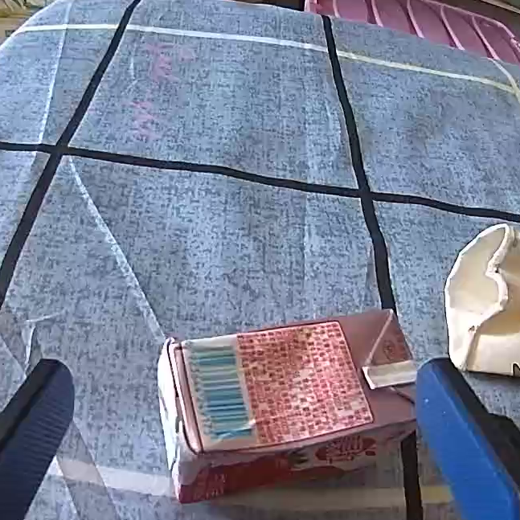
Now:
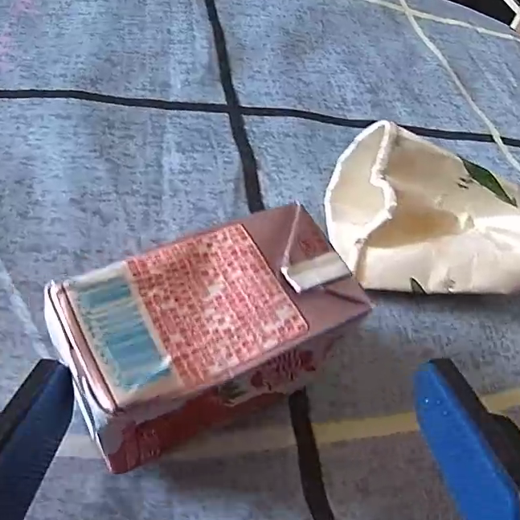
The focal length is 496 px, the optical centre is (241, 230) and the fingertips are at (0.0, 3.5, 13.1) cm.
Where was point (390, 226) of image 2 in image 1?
[500, 316]
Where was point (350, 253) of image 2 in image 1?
[464, 339]
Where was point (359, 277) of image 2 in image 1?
[470, 361]
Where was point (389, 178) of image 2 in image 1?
[502, 272]
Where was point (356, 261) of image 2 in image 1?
[469, 347]
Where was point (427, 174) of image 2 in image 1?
out of view
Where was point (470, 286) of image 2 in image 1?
out of view
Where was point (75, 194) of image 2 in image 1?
[227, 270]
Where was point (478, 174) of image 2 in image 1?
out of view
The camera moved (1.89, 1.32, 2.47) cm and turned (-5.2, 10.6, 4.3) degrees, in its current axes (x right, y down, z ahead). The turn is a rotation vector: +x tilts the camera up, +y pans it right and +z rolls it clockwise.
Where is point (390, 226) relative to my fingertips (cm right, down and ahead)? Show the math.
Match in image 1: (500, 316)
Lens distortion: too large to triangulate
Depth by eye ~ 18.2 cm
Right of the camera = (x - centre x) * depth / focal length = (390 - 241) * 18.2 / 496 = 5.5 cm
Down from the camera = (y - centre y) * depth / focal length = (226 - 230) * 18.2 / 496 = -0.1 cm
Offset = (right, down, depth) - fingertips = (5.5, -0.1, 18.2) - (0.0, 3.5, 13.1) = (5.5, -3.6, 5.1) cm
Would the fingertips close on that exact spot? no
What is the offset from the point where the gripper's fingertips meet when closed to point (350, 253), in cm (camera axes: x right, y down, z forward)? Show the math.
Match in image 1: (464, 339)
Lens distortion: too large to triangulate
Depth by eye ~ 18.2 cm
Right of the camera = (x - centre x) * depth / focal length = (350 - 241) * 18.2 / 496 = 4.0 cm
Down from the camera = (y - centre y) * depth / focal length = (253 - 230) * 18.2 / 496 = 0.8 cm
Offset = (right, down, depth) - fingertips = (4.0, 0.8, 18.2) - (0.0, 3.5, 13.1) = (4.0, -2.7, 5.1) cm
Would the fingertips close on that exact spot? no
